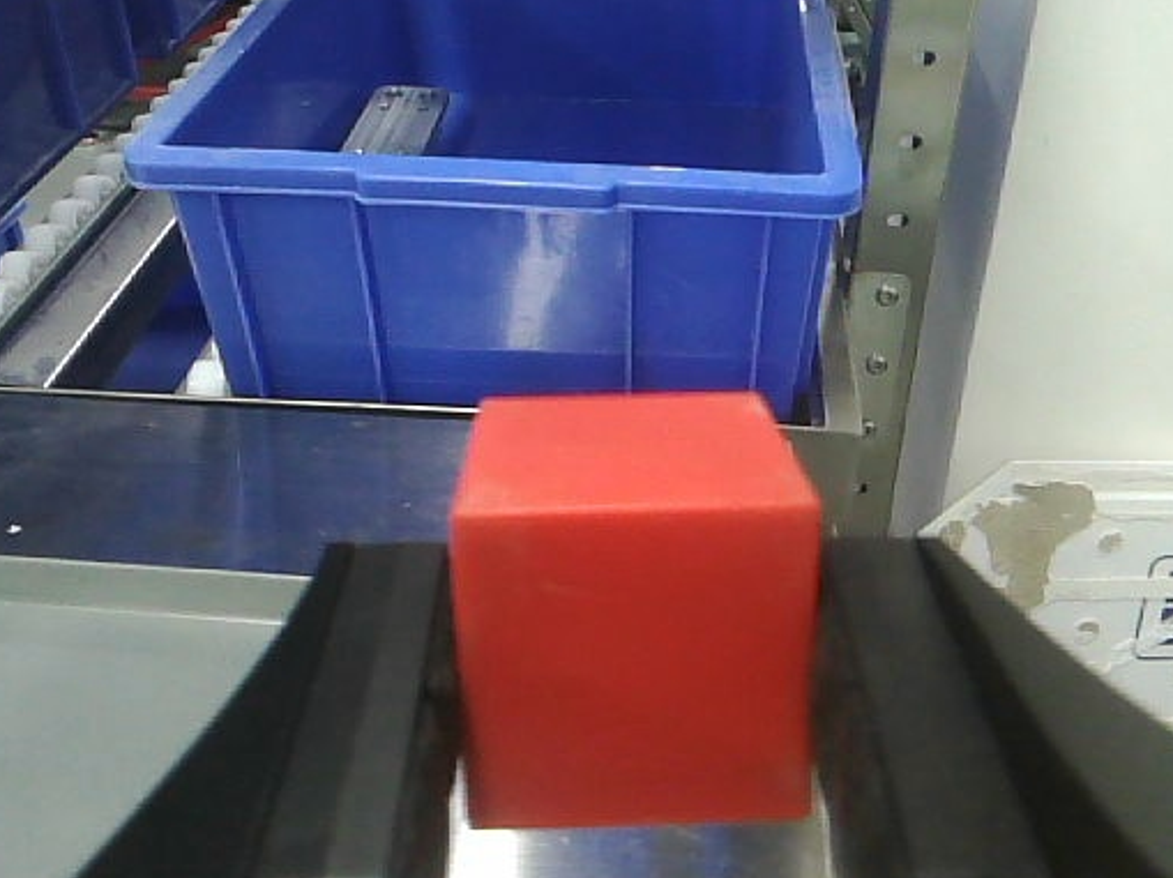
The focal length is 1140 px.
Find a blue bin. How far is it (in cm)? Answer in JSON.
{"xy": [505, 187], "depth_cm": 51.9}
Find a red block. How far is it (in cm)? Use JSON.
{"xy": [637, 600], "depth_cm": 10.1}
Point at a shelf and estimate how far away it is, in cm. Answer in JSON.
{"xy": [911, 141], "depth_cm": 66.7}
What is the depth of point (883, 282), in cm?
69.9
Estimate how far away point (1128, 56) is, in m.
0.72
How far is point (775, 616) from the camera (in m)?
0.10
